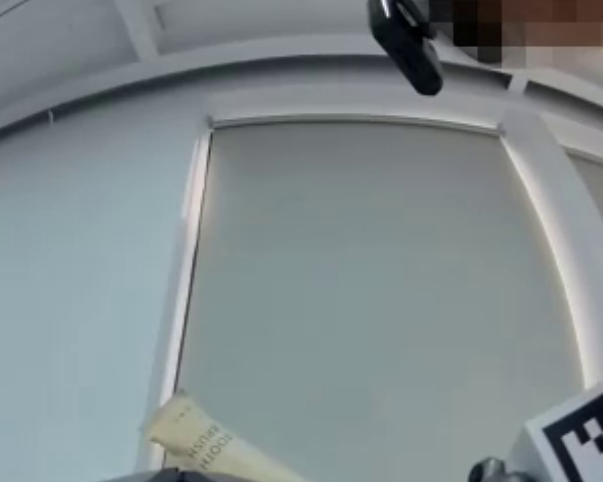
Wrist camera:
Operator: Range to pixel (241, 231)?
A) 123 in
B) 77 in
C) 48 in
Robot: C
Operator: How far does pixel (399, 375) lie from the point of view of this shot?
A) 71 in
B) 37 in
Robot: B
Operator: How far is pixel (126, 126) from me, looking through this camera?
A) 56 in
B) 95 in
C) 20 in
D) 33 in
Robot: A
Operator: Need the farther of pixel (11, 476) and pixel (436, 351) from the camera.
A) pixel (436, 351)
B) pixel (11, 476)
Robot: A
